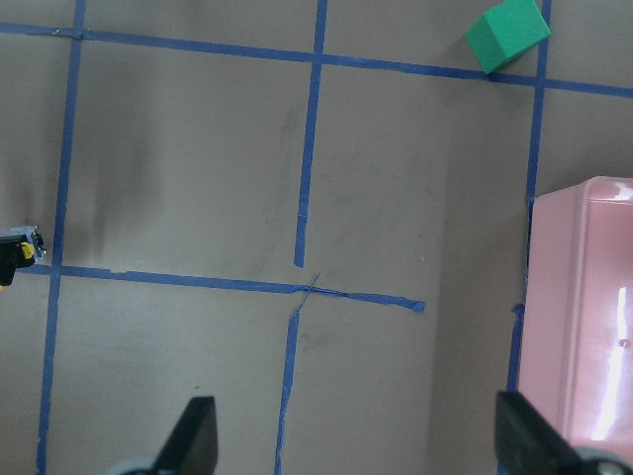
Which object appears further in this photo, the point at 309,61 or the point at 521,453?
the point at 309,61

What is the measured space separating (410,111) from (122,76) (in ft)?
0.963

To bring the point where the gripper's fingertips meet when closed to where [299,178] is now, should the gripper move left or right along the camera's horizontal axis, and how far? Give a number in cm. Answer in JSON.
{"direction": "left", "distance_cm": 3.1}

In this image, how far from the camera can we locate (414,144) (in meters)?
0.474

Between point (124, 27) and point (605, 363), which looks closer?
point (124, 27)

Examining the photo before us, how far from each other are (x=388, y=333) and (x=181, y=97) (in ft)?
1.053

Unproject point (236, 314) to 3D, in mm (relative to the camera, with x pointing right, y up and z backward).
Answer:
(-83, -77, -472)

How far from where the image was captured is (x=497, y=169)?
47.9 cm

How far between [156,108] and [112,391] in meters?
0.291

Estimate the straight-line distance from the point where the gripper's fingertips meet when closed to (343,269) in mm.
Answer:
316

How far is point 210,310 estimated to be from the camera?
47.0cm

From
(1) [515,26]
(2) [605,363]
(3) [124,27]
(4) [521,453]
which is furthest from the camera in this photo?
(2) [605,363]

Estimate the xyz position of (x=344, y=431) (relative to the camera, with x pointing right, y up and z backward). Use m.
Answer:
(0.028, -0.202, -0.480)

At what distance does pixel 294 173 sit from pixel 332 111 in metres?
0.075

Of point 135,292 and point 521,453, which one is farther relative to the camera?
point 135,292

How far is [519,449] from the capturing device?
127 mm

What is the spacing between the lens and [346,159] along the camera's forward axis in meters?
0.471

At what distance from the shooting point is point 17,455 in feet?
1.529

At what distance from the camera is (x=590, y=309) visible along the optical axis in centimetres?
48.6

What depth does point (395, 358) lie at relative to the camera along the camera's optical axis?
1.576 ft

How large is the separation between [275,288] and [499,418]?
34.6 cm

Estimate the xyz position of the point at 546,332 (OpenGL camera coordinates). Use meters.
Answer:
(0.216, -0.088, -0.432)

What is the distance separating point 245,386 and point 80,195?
0.840 feet

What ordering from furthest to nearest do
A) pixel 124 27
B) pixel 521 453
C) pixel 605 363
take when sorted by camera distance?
1. pixel 605 363
2. pixel 124 27
3. pixel 521 453

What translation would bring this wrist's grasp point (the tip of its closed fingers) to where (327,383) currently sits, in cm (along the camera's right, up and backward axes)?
(-0.2, -9.2, -31.7)

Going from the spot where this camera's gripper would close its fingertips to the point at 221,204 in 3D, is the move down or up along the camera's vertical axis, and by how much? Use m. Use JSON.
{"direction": "up", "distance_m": 0.093}

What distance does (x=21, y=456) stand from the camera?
466mm
